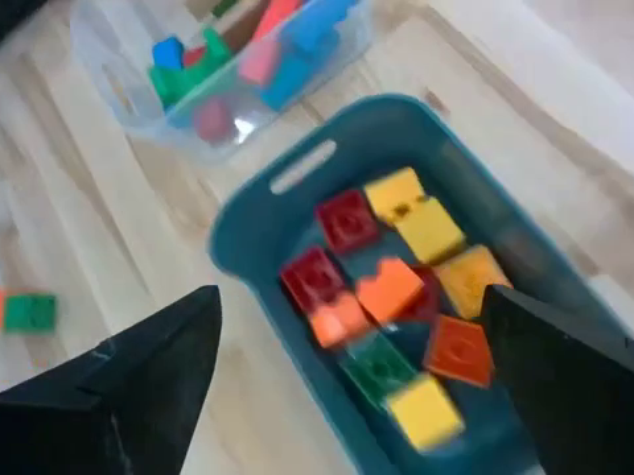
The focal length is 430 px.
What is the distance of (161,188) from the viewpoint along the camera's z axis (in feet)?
1.181

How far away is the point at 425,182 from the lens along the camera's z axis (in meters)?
0.276

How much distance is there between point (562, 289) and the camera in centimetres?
21.2

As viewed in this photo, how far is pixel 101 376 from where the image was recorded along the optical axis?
63 mm

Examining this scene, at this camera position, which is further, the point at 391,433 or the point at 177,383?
the point at 391,433

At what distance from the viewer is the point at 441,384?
25.9 cm

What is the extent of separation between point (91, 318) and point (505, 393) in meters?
0.314

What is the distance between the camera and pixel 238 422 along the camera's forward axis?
299 mm

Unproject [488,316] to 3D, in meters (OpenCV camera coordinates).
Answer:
(0.042, 0.019, 0.105)

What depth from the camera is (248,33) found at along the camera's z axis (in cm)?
35.1

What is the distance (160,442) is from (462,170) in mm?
200

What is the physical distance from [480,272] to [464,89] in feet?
0.447

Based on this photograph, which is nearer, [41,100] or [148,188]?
[148,188]

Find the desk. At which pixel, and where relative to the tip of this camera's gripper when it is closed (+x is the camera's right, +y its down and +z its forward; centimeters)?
[71,238], offset (-22.6, -1.7, 26.8)

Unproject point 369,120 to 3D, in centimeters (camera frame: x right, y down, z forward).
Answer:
(2.9, -6.6, 24.1)

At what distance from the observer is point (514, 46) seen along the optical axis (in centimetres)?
29.7

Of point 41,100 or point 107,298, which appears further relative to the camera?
point 41,100

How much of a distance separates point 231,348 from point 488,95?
0.836 ft
